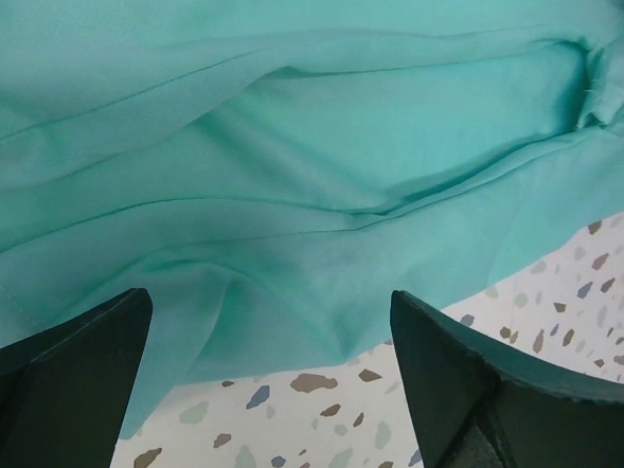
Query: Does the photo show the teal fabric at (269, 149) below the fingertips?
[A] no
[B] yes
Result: A
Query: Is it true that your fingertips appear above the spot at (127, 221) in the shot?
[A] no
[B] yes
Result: A
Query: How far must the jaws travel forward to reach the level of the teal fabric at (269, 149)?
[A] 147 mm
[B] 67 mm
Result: B
